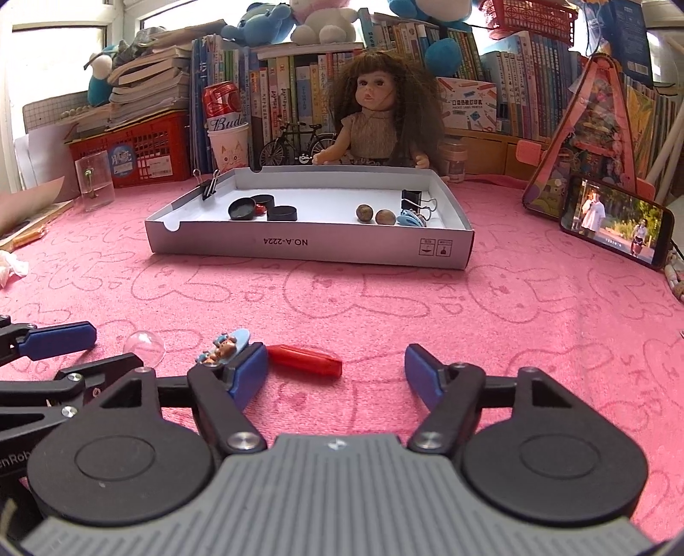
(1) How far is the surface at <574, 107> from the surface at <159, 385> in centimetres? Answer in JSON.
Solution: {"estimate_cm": 47.5}
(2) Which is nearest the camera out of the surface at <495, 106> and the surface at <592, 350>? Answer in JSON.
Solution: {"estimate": "surface at <592, 350>"}
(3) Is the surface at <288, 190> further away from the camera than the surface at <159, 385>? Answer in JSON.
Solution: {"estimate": true}
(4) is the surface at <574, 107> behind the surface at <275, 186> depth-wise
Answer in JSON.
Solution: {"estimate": false}
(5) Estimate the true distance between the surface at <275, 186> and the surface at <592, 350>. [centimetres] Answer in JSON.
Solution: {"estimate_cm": 44.3}
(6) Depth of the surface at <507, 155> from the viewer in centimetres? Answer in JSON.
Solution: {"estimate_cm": 50.6}
